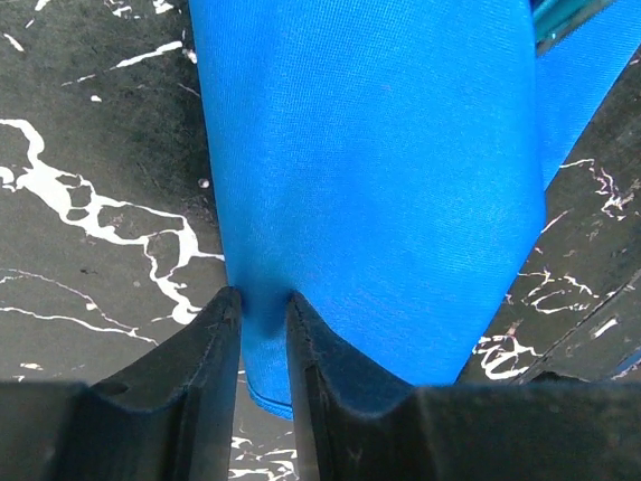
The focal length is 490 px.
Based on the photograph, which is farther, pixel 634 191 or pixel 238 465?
pixel 238 465

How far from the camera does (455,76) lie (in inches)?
4.69

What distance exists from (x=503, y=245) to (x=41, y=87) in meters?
0.140

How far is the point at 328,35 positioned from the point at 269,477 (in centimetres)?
24.1

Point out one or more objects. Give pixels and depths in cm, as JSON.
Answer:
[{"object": "case", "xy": [364, 133], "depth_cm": 12.4}]

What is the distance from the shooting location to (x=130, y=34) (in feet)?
0.375

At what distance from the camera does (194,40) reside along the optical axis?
4.44 inches

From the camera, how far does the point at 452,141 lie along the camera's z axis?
130mm

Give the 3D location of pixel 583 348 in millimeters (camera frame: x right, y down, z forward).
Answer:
(143, 59, 279)

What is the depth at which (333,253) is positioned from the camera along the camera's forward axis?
0.473ft

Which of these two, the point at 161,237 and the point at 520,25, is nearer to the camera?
the point at 520,25

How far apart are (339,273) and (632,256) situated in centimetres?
16.2

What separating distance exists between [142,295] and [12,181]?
2.26 inches

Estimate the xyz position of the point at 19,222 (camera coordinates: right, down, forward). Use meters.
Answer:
(-0.089, -0.005, 0.134)

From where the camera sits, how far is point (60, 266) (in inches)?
5.79

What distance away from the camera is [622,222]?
0.714 ft

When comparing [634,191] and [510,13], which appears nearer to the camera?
[510,13]

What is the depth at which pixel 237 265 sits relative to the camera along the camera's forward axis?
141 mm
